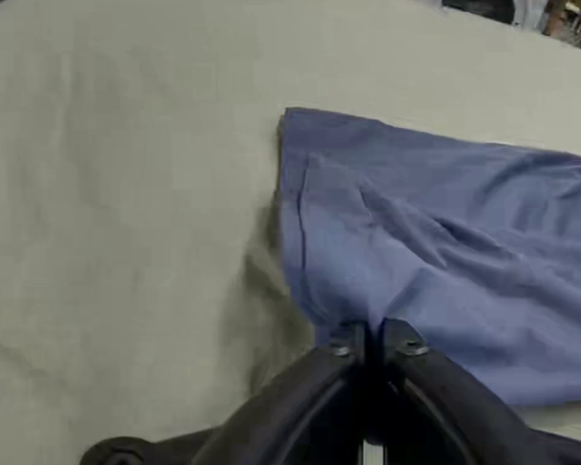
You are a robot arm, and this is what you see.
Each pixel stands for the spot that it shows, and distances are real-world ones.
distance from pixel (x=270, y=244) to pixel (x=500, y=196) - 8.0 inches
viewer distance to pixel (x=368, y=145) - 12.0 inches
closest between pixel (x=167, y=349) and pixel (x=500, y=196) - Pixel (x=167, y=349)
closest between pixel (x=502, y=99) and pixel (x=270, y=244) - Pixel (x=270, y=244)
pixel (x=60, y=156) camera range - 10.8 inches
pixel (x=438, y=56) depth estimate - 19.7 inches
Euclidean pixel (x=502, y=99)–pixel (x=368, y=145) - 11.9 inches
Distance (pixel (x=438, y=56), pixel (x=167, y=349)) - 22.5 inches
